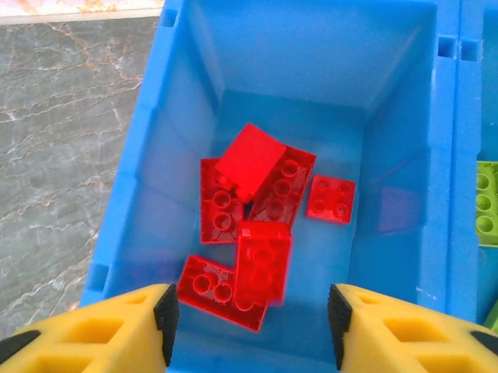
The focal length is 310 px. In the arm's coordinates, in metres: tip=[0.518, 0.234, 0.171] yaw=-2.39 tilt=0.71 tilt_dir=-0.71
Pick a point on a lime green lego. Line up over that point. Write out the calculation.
Lime green lego: pixel (486, 198)
Going straight down, the gripper lands at: (266, 282)
Offset right in the image ≈ 0.162 m
Offset up in the image ≈ 0.056 m
Image right, in the arm's axes = (cos(yaw), sin(yaw)) = (cos(-2.39), sin(-2.39)) = (-0.731, -0.683)
Image up, in the arm's axes = (-sin(yaw), cos(yaw)) = (0.683, -0.731)
Move = offset right × image right + offset up × image up = 0.162 × (-0.731, -0.683) + 0.056 × (0.683, -0.731) = (-0.080, -0.152) m
Goal = tip + move = (0.518, 0.234) + (-0.080, -0.152) = (0.438, 0.082) m
Length of the move = √((-0.080)² + (-0.152)²) = 0.172 m
Lined up before moving (within 0.02 m)? 0.172 ≥ 0.02, so no
